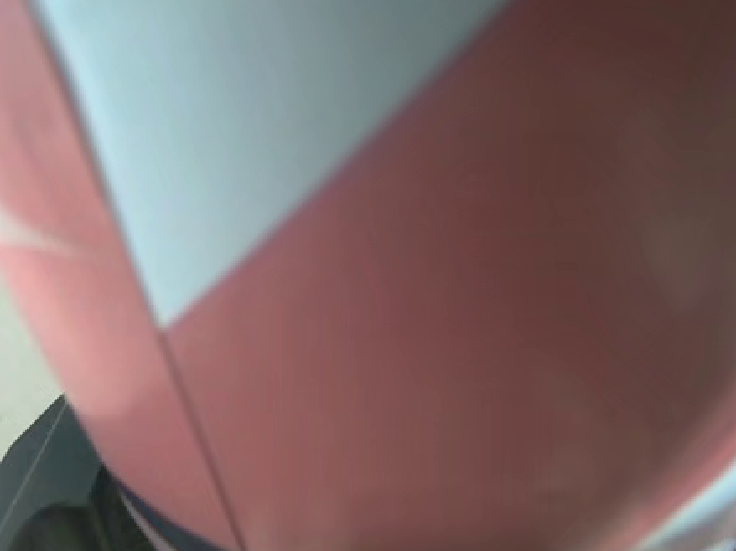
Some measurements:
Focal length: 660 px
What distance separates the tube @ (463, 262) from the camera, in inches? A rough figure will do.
2in
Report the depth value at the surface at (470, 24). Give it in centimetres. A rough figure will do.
4cm
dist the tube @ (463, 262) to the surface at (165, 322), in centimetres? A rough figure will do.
2cm
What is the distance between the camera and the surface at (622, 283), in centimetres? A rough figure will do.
5cm
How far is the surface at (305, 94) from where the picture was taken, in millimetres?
41mm
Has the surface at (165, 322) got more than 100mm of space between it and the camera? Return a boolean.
False
